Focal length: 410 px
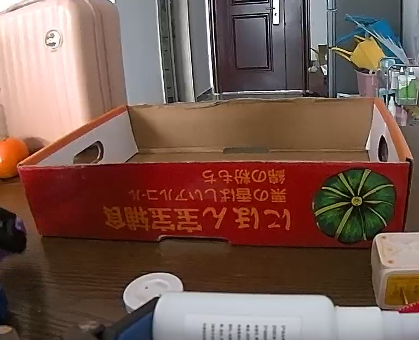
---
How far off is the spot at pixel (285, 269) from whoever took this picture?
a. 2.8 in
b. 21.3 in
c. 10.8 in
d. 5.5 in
c. 10.8 in
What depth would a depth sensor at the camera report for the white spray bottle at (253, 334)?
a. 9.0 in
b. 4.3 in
b. 4.3 in
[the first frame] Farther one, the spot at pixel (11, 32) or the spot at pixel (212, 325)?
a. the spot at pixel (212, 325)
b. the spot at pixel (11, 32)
b. the spot at pixel (11, 32)
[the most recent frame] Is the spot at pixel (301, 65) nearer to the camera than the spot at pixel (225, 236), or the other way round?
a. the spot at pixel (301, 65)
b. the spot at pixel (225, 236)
b. the spot at pixel (225, 236)
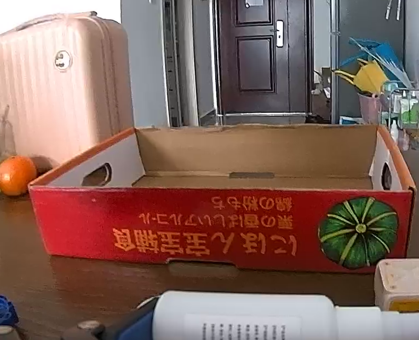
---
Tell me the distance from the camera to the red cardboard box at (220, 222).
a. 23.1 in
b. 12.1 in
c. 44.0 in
b. 12.1 in
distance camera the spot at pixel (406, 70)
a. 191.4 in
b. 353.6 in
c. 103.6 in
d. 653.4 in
c. 103.6 in
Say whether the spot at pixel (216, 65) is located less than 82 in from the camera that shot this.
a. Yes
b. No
b. No
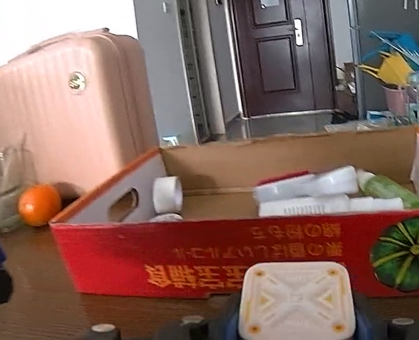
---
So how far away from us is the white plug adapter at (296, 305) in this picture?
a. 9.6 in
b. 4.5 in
b. 4.5 in
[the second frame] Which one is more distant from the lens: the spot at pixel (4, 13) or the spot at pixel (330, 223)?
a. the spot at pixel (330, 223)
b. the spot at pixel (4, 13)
b. the spot at pixel (4, 13)
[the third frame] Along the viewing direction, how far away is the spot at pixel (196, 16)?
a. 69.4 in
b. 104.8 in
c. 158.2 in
c. 158.2 in
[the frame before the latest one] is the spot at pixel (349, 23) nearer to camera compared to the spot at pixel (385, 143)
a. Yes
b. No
b. No
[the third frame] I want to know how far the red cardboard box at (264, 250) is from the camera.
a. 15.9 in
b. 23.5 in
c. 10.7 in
c. 10.7 in
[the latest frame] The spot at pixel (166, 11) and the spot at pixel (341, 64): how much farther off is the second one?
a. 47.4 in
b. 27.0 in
a. 47.4 in
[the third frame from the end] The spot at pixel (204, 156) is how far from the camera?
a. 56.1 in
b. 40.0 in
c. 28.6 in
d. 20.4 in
d. 20.4 in
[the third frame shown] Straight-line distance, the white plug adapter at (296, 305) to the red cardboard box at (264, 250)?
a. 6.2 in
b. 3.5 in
a. 6.2 in
